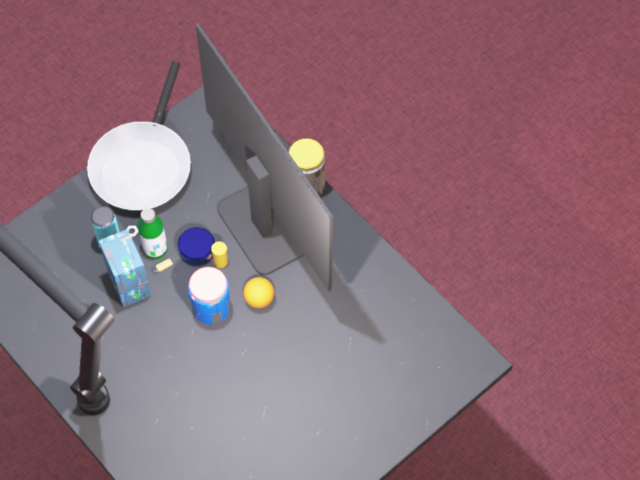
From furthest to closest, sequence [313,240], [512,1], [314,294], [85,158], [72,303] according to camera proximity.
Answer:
[512,1], [85,158], [314,294], [313,240], [72,303]

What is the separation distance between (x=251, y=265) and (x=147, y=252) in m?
0.238

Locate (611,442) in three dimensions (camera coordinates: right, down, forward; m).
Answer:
(0.815, 0.566, 3.960)

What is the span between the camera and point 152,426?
3.056m

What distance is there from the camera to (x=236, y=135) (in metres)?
3.127

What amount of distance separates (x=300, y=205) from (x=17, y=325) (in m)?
0.731

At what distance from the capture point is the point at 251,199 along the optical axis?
3174 mm

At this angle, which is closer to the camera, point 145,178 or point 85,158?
point 145,178

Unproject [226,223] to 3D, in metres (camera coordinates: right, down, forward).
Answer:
(-0.216, -0.038, 3.277)

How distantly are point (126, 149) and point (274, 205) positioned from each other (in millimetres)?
462

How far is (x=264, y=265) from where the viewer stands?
322.6cm

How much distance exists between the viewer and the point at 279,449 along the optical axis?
3.032m

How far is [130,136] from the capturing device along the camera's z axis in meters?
3.378

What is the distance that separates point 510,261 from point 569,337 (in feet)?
0.958

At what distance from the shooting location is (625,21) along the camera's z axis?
4634mm

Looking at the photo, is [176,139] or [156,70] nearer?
[176,139]

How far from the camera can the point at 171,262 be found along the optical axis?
3232mm
